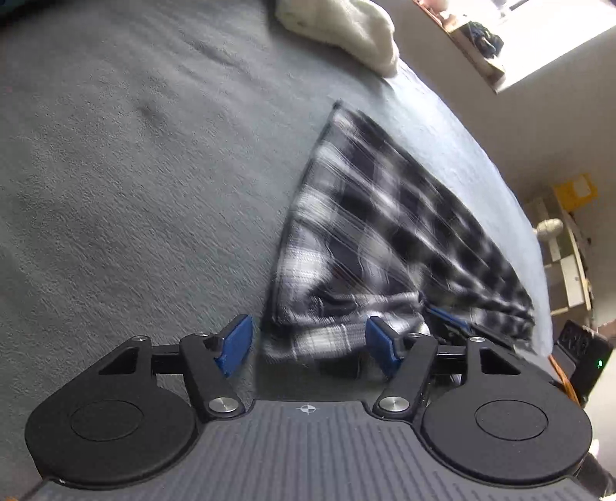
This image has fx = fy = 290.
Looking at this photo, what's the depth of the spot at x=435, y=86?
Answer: 109.5 centimeters.
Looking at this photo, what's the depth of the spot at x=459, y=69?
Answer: 99.9 centimeters.
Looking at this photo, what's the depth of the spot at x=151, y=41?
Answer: 17.2 centimeters.
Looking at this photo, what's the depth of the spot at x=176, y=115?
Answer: 17.0 centimeters.
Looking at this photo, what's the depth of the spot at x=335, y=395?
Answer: 16.2 centimeters.
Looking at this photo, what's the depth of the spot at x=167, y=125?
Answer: 16.3 centimeters.
